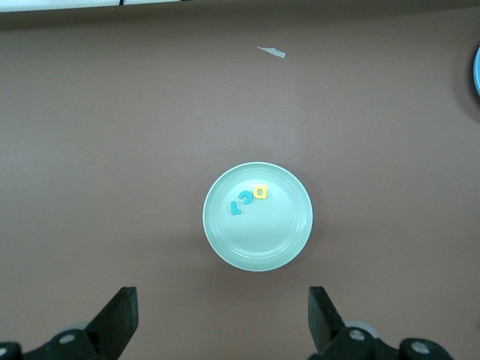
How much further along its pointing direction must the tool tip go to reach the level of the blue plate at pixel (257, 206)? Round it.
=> 15 inches more.
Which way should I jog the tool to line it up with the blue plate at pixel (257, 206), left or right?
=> Confirmed: right.
